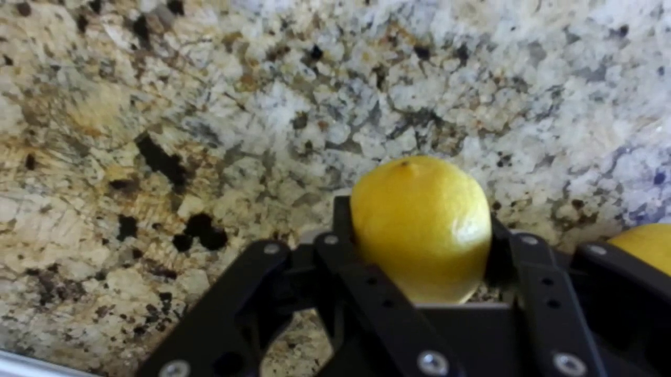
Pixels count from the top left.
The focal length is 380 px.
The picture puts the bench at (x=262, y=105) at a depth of 176 mm.
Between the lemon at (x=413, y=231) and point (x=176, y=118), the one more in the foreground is the lemon at (x=413, y=231).
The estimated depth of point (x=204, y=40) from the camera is 166 mm.
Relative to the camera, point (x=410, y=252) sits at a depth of 134 mm.
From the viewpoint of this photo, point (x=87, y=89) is 173 mm away.
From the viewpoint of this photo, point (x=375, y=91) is 174 mm away.
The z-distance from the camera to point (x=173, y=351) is 79 mm.
